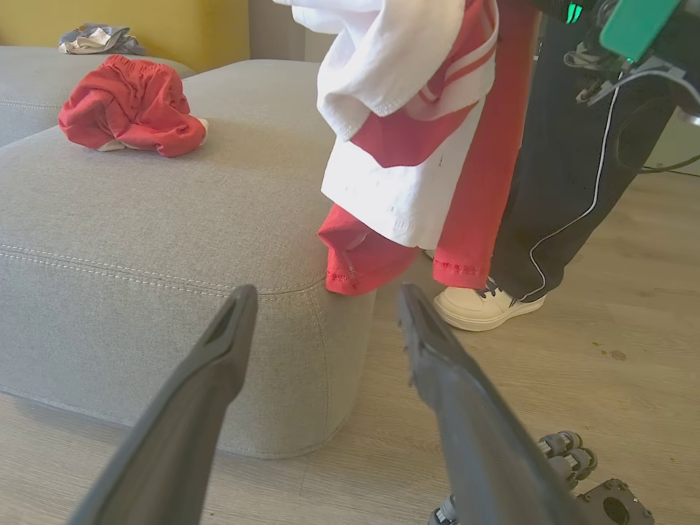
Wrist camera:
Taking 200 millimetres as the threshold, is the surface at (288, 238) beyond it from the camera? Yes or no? yes
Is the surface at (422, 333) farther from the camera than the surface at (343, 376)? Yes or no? no
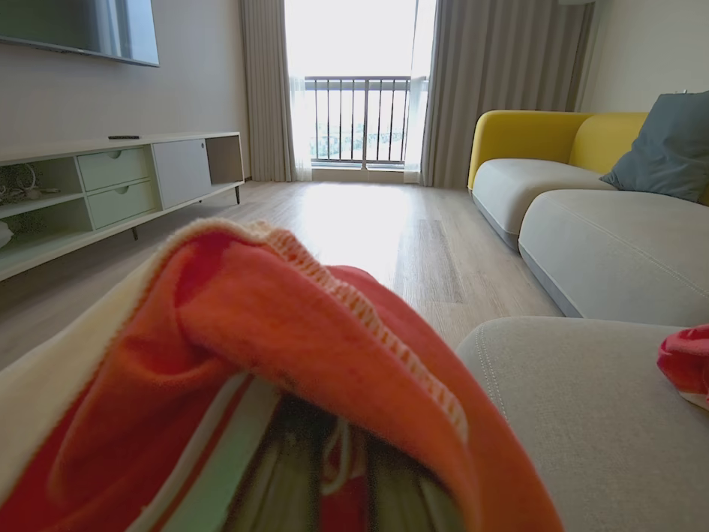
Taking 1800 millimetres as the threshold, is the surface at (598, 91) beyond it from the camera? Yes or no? yes
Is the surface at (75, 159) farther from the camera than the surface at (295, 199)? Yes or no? no
